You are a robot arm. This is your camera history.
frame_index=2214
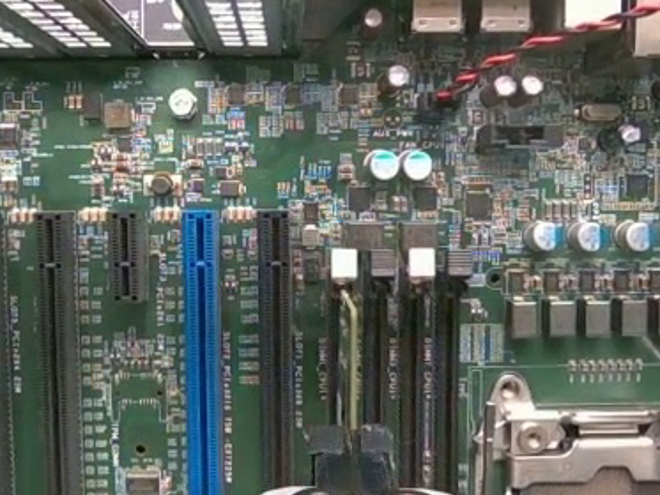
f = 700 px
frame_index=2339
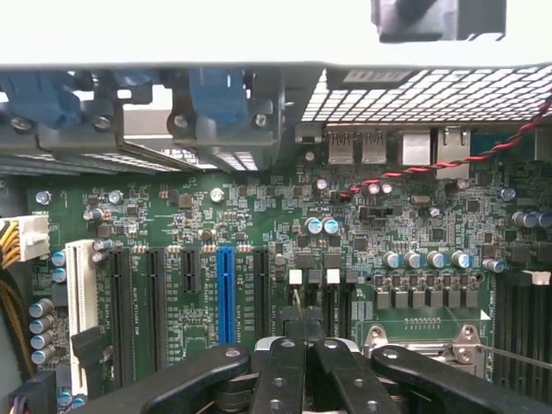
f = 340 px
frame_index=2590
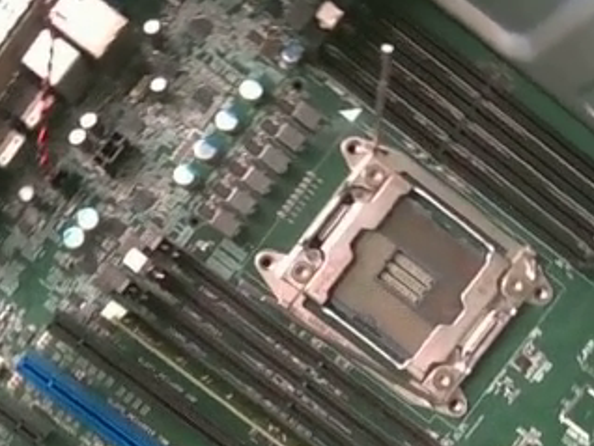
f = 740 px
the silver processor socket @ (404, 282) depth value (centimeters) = 29
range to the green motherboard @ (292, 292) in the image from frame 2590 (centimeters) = 29
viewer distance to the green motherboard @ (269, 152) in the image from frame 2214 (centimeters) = 20
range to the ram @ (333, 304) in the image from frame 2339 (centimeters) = 20
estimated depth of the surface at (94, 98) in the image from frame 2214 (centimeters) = 19
